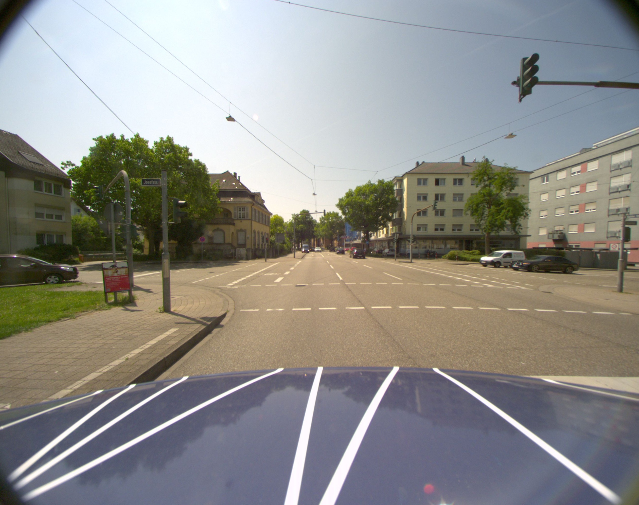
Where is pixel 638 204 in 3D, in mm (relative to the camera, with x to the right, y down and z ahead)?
(48192, -7597, 34005)

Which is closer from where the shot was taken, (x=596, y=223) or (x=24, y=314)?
(x=24, y=314)

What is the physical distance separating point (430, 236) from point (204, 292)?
1615 inches

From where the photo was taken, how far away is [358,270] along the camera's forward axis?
16.6 metres

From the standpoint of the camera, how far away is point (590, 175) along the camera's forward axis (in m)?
40.1

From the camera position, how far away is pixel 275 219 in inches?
2656

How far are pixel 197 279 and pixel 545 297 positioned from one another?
647 inches

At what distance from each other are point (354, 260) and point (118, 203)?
25.8 meters

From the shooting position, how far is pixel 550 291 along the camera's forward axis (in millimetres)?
10531

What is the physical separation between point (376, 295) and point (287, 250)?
44196 millimetres

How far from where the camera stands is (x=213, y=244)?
3436 cm

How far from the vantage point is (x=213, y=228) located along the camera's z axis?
3428 cm

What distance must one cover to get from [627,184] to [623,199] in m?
2.21

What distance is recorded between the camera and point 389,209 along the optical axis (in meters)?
41.5

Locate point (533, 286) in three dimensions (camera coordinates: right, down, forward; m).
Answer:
(11.24, 1.64, 11.85)

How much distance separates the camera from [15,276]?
35.8 feet

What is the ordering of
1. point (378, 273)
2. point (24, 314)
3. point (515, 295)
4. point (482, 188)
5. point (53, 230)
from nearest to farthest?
point (24, 314), point (515, 295), point (378, 273), point (53, 230), point (482, 188)

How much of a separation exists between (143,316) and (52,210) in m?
30.6

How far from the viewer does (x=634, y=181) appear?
34403 millimetres

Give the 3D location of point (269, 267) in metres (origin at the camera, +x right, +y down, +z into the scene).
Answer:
(-4.55, 1.13, 19.87)

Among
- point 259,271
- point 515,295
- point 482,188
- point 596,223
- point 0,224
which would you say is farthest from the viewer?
point 596,223

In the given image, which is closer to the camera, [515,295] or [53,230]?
[515,295]

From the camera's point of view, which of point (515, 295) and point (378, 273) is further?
point (378, 273)
